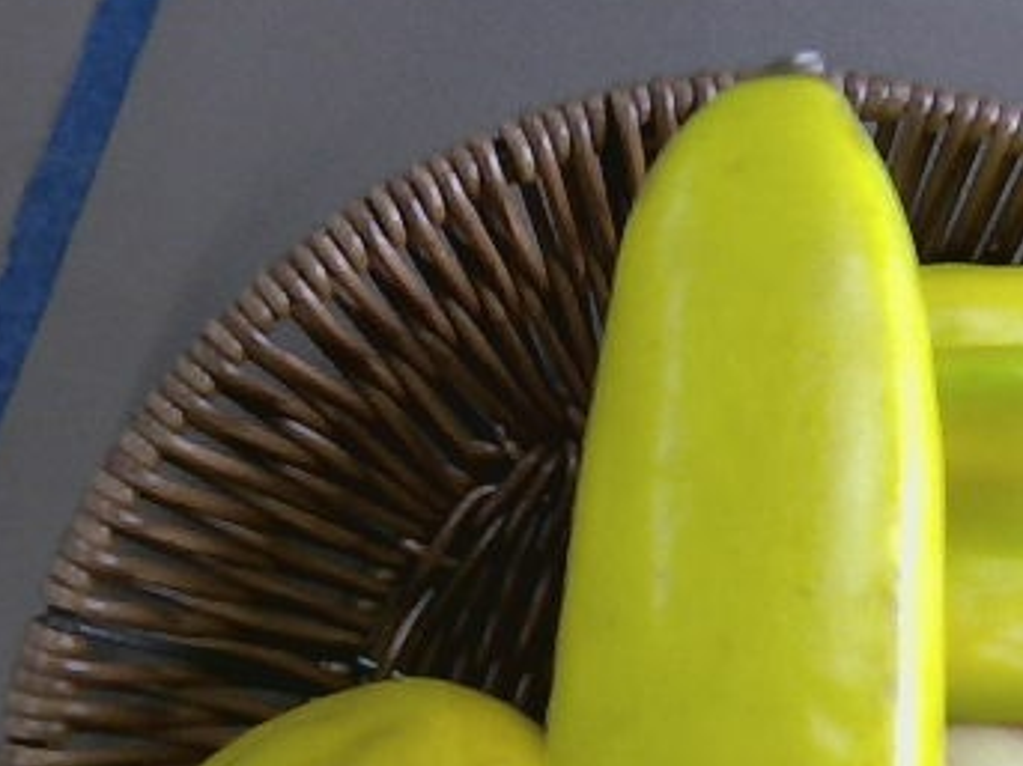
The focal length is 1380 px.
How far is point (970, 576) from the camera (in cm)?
17.7
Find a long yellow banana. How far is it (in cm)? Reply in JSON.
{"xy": [747, 707], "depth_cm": 12.5}
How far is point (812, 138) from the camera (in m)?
0.15
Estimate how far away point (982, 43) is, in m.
0.25
